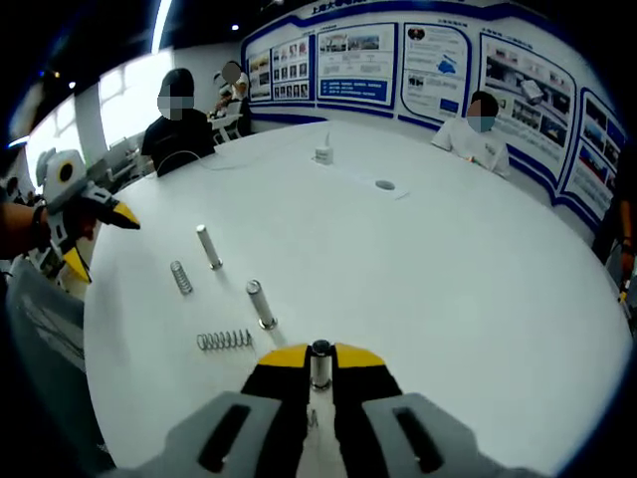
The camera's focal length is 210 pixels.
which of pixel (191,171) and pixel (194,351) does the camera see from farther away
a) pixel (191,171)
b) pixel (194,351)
a) pixel (191,171)
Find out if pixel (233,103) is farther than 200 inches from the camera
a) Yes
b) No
b) No
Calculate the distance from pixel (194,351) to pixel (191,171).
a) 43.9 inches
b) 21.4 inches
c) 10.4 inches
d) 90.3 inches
b) 21.4 inches
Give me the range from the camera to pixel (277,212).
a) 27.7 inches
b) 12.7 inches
b) 12.7 inches
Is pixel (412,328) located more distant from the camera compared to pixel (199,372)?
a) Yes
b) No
a) Yes
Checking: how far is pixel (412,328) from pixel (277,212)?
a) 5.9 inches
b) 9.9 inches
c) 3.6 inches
b) 9.9 inches
